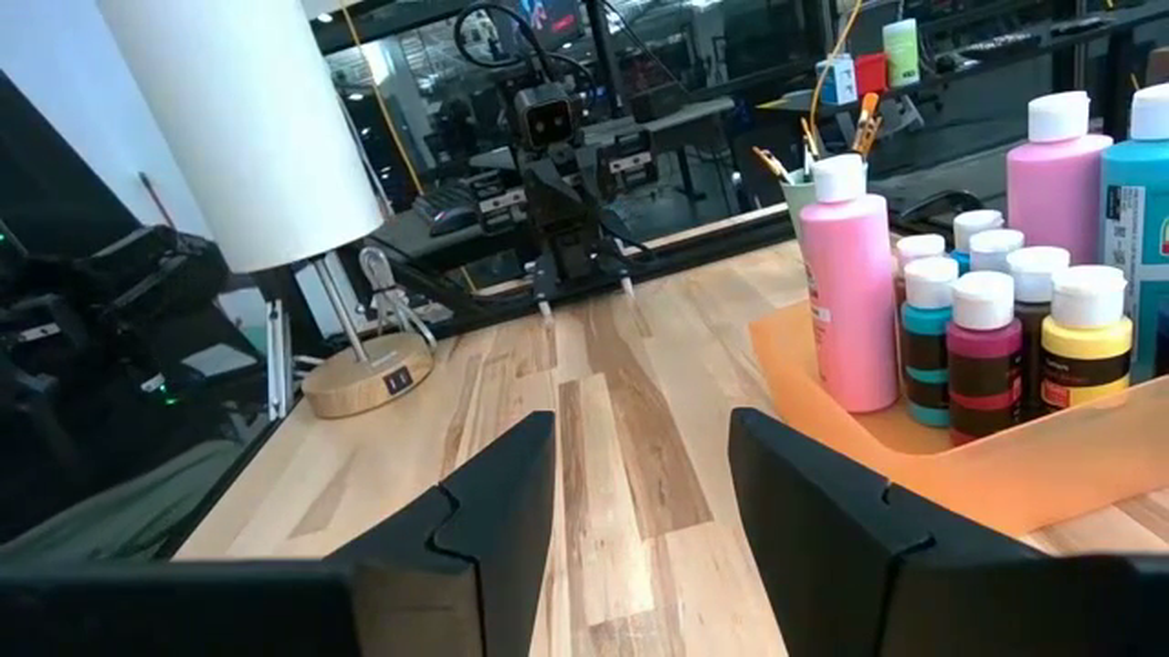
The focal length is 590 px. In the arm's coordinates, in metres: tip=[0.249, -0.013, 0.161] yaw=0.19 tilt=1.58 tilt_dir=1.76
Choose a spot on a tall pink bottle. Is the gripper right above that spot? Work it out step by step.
Tall pink bottle: at (846, 218)
Where the gripper would land: below the picture
Gap right in the picture ~ 0.128 m
Gap up in the picture ~ 0.245 m
Picture right, in the arm's axes = (cos(yaw), sin(yaw)) = (cos(0.19), sin(0.19)) = (0.982, 0.189)
Picture up, in the arm's axes = (-sin(yaw), cos(yaw)) = (-0.189, 0.982)
Move = gap right * picture right + gap up * picture up = 0.128 * (0.982, 0.189) + 0.245 * (-0.189, 0.982) = (0.079, 0.265) m
New position = tip + move = (0.249, -0.013) + (0.079, 0.265) = (0.328, 0.252) m
Length of the move = sqrt(0.079**2 + 0.265**2) = 0.277 m
Lined up (within 0.02 m)? 0.277 >= 0.02, so no
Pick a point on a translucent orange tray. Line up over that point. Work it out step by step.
Translucent orange tray: at (1078, 458)
Where the gripper would land: below the picture
Gap right in the picture ~ 0.170 m
Gap up in the picture ~ 0.126 m
Picture right, in the arm's axes = (cos(yaw), sin(yaw)) = (cos(0.19), sin(0.19)) = (0.982, 0.189)
Picture up, in the arm's axes = (-sin(yaw), cos(yaw)) = (-0.189, 0.982)
Move = gap right * picture right + gap up * picture up = 0.170 * (0.982, 0.189) + 0.126 * (-0.189, 0.982) = (0.143, 0.156) m
New position = tip + move = (0.249, -0.013) + (0.143, 0.156) = (0.392, 0.143) m
Length of the move = sqrt(0.143**2 + 0.156**2) = 0.212 m
Already lined up (within 0.02 m)? 0.212 >= 0.02, so no
